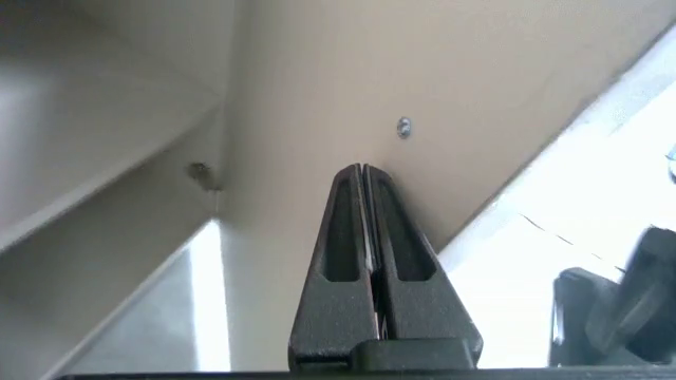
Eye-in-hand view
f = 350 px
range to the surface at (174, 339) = 63.6 cm
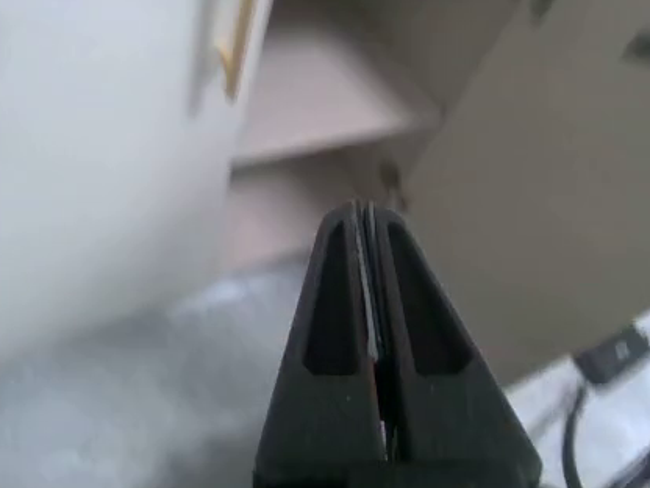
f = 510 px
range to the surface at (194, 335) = 86.5 cm
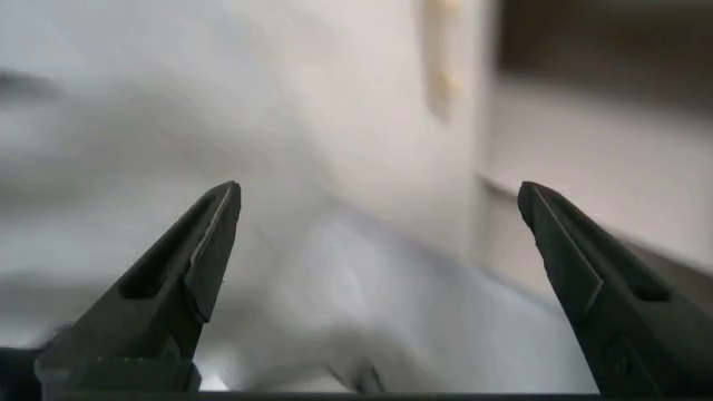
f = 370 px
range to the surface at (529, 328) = 75.1 cm
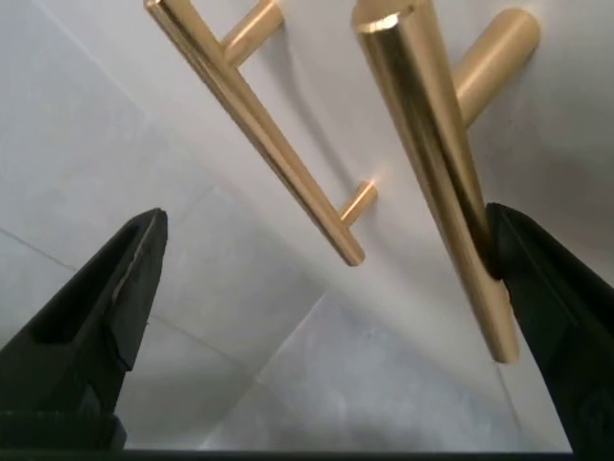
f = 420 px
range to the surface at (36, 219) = 51.4 cm
